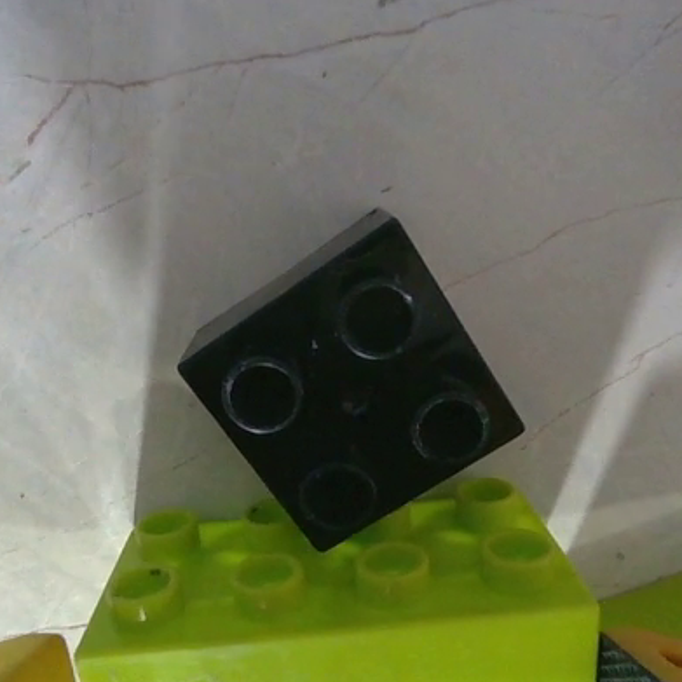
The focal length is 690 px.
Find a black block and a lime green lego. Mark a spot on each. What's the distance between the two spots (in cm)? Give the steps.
Black block: at (346, 381), depth ≈ 8.3 cm
Lime green lego: at (238, 642), depth ≈ 8.4 cm
Offset across the image ≈ 3.5 cm
Depth offset = 8.4 - 8.3 = 0.1 cm
Straight-line distance = √(offset across the image² + depth offset²) = √(3.5² + 0.1²) = 3.5 cm
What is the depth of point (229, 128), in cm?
9.2
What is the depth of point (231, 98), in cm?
9.0
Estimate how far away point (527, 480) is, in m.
0.11
